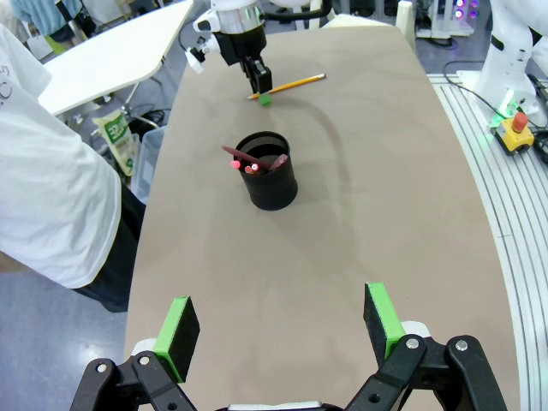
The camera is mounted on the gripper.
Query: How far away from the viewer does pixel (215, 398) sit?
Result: Roughly 37.8 cm
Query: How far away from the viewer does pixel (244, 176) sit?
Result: Roughly 43.9 cm
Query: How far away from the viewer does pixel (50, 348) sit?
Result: Roughly 144.5 cm
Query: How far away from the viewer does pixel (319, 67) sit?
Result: Roughly 67.2 cm
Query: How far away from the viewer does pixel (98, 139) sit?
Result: Roughly 219.3 cm
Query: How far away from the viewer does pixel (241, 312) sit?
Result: Roughly 43.5 cm
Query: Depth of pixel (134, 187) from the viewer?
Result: Roughly 160.7 cm
